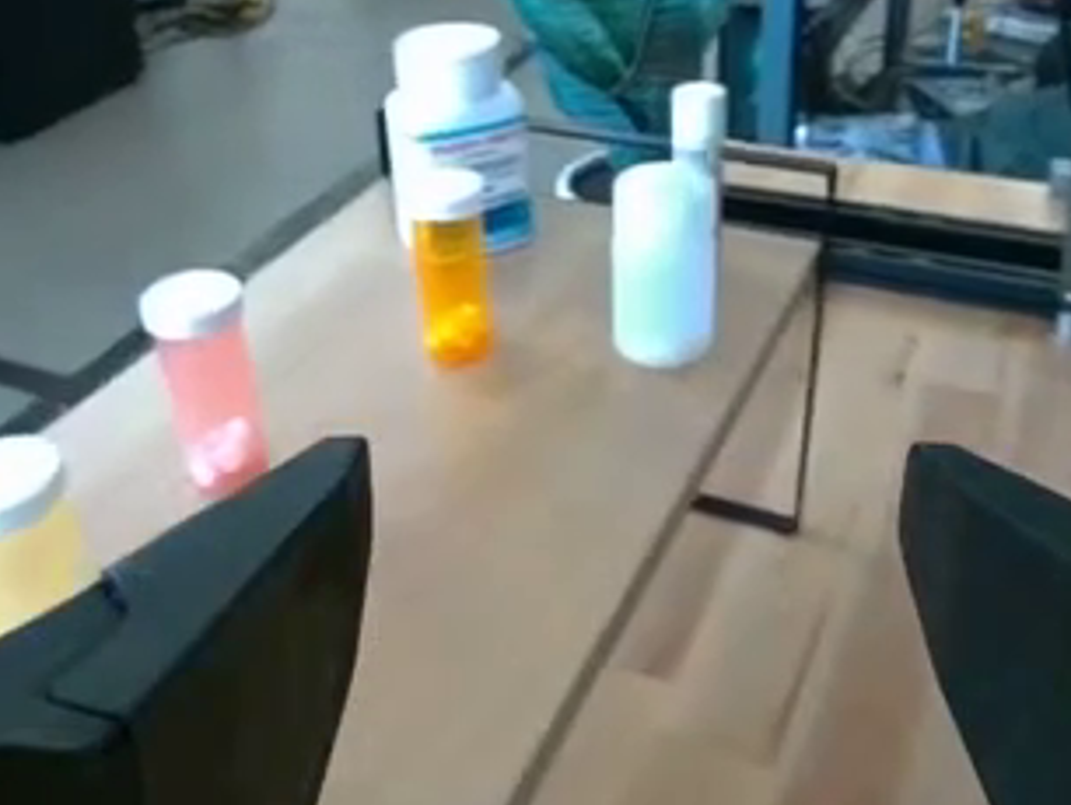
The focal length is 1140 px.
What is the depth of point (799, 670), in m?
0.451
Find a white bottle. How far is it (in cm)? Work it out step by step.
Location: (453, 103)
Edges: (391, 144), (527, 133)
Size in pixels = sqrt((527 - 391)**2 + (144 - 133)**2) = 136 px
Real size ~ 5.2 cm
Distance from the camera = focal length * real size / size in pixels = 1140 * 5.2 / 136 = 43.6 cm
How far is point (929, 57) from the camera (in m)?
2.668
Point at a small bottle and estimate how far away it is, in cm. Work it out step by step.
Location: (194, 302)
Edges: (170, 393), (252, 373)
Size in pixels = sqrt((252 - 170)**2 + (393 - 373)**2) = 84 px
Real size ~ 2.3 cm
Distance from the camera = focal length * real size / size in pixels = 1140 * 2.3 / 84 = 31.2 cm
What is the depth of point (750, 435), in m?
0.582
